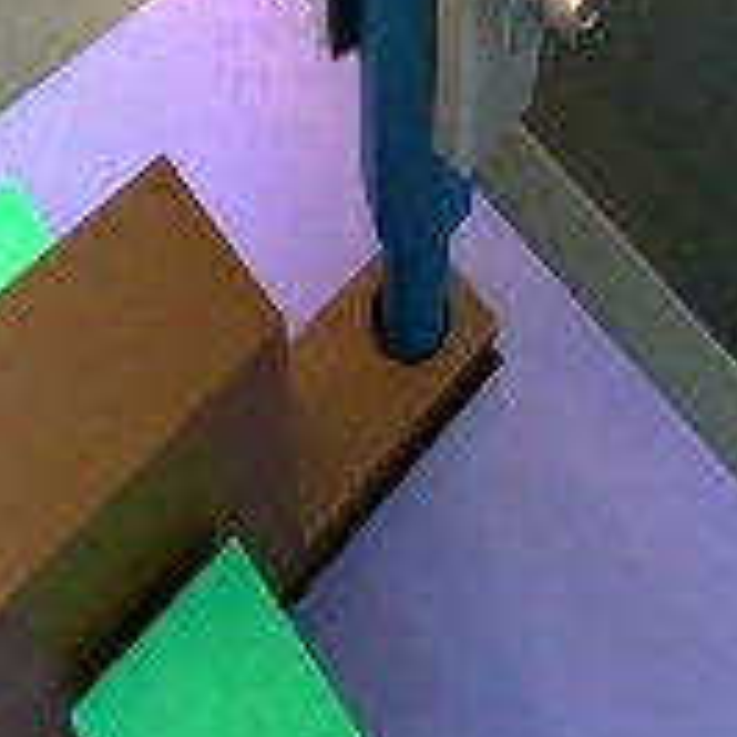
sensor-to-surface at <324, 562> distance: 19 centimetres
range to the surface at <518, 362>: 21 centimetres
measured depth of the surface at <634, 235>: 29 centimetres
